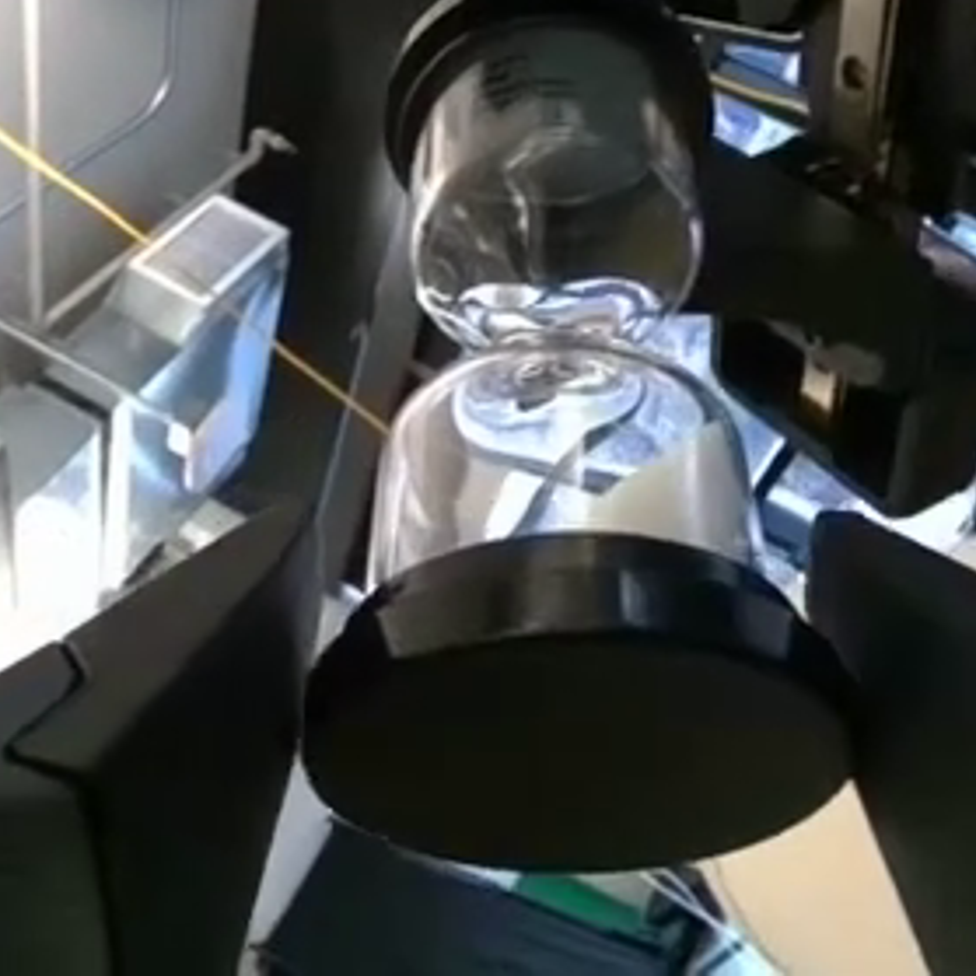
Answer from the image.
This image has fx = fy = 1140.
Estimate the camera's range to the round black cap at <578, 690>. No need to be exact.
9 centimetres
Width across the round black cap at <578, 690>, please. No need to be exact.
4 centimetres
